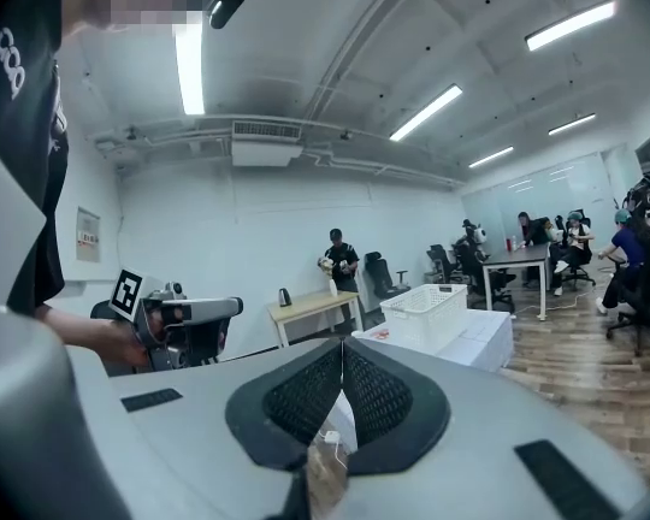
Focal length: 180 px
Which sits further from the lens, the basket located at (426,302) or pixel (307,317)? Pixel (307,317)
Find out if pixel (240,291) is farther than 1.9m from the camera Yes
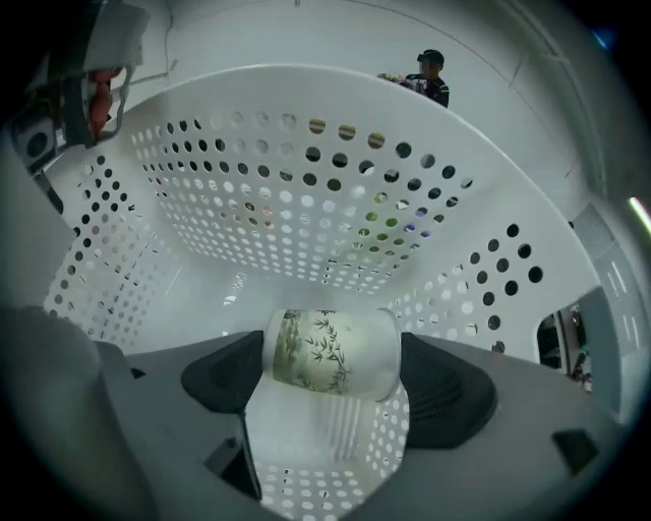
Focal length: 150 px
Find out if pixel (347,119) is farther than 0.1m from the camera No
